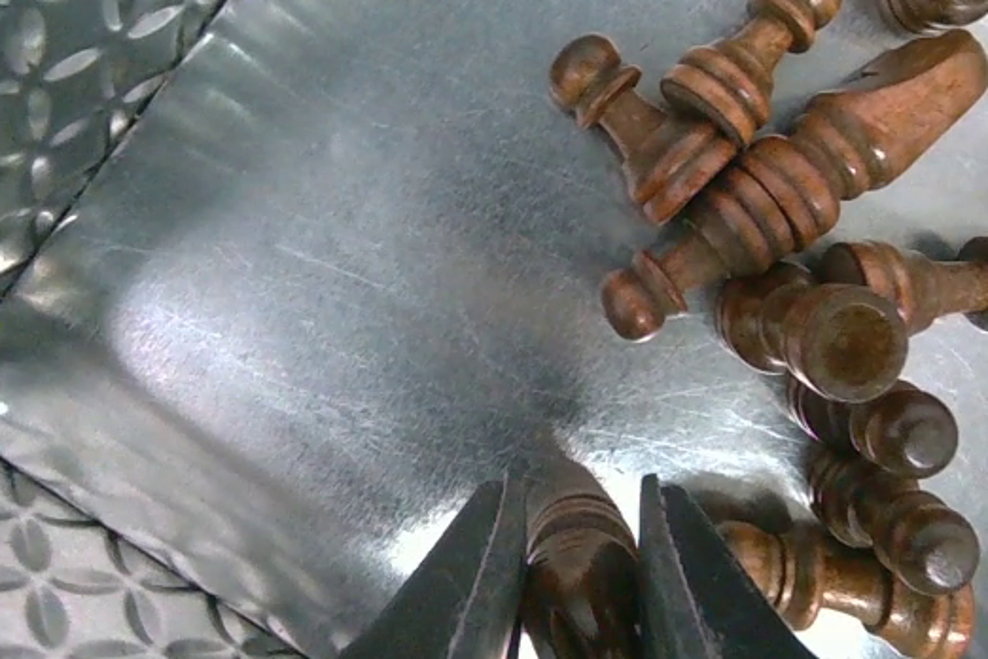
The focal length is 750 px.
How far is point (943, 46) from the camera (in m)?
0.10
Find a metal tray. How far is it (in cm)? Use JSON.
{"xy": [311, 307], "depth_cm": 11.0}
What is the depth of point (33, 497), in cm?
10.6
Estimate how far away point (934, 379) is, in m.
0.12
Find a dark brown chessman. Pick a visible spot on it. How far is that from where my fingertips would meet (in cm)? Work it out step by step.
Where the fingertips would meet: at (586, 523), depth ≈ 9.6 cm
Dark brown chessman: at (854, 139), depth ≈ 10.0 cm
Forward = object depth - fingertip depth = 10.0 - 9.6 = 0.4 cm
Right of the fingertips ≈ 3.6 cm
Down from the fingertips ≈ -5.0 cm
Total distance = √(forward² + right² + down²) = √(0.4² + 3.6² + (-5.0)²) = 6.2 cm
